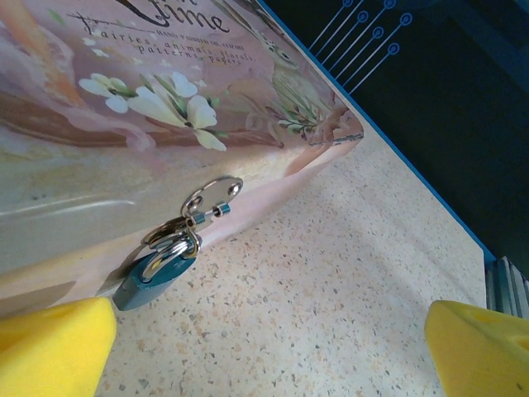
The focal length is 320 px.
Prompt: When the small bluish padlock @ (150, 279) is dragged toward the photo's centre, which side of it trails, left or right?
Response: left

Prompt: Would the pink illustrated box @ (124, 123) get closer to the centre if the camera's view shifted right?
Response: no

